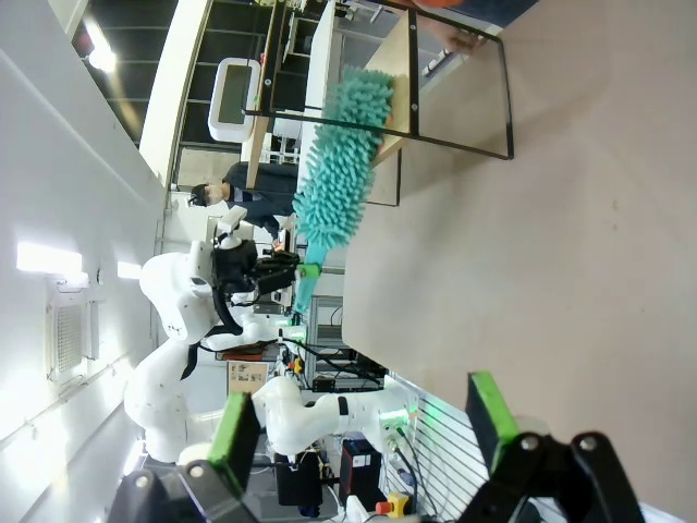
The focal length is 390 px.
> From the camera, how far is the shelf at (413,104)?
a: 90cm
b: 180cm
c: 22cm
d: 45cm
d
> For this photo, is the surface at (43,345) or the surface at (401,255) closer to the camera?
a: the surface at (43,345)
b: the surface at (401,255)
b
> distance from camera to the surface at (111,321)?
a: 3356cm
b: 749cm
c: 1586cm
d: 354cm
d
> What distance separates the surface at (44,55) from the camera?
a: 94cm
b: 160cm
b
> Out of the surface at (151,333) and the surface at (99,503), which is closer in?
a: the surface at (151,333)
b: the surface at (99,503)
b
